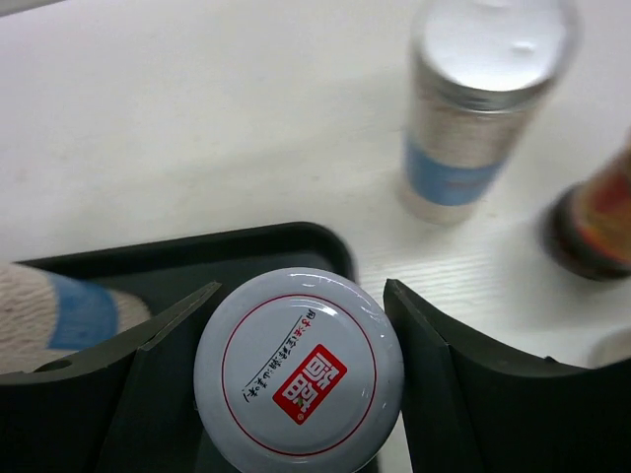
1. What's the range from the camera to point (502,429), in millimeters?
57 mm, roughly.
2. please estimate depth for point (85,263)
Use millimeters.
Depth: 292 mm.
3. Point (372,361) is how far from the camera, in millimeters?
Depth: 107 mm.
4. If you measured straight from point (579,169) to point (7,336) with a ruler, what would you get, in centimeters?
It's about 36.0 cm.
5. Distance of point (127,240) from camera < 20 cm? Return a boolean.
false
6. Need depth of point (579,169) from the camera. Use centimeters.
It's 27.4 cm away.
